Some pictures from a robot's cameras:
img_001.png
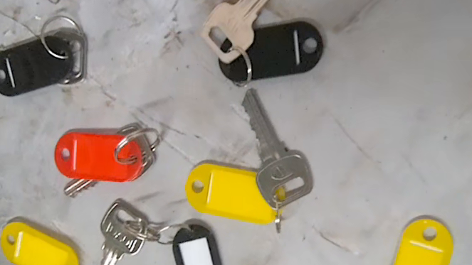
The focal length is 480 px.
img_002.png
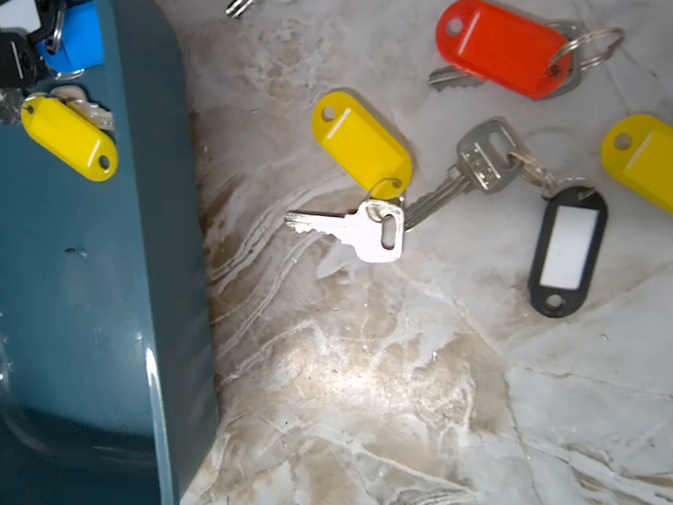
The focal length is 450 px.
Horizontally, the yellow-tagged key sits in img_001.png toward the left.
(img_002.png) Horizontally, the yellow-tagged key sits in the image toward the right.
